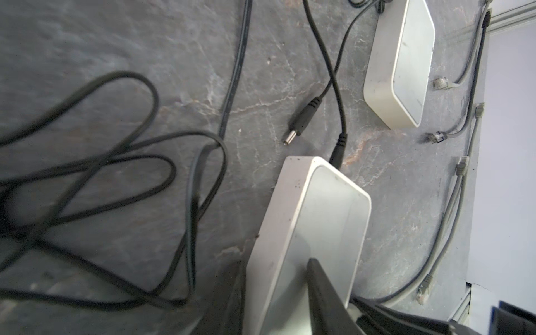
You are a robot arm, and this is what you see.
Tell me which way, left or right, the TCP should go for the loose black barrel plug at (301, 119). Answer in JSON.
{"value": "right"}
Can you confirm the white switch at (313, 208) lies to the right of the end effector? Answer in JSON.
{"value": true}
How far ahead of the fingertips, along the approach axis, is the loose black barrel plug at (301, 119)? (in inches) Answer in JSON.
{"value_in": 1.9}
Looking at the image, does the black power lead at (338, 151) sit to the right of the end effector? Answer in JSON.
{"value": true}
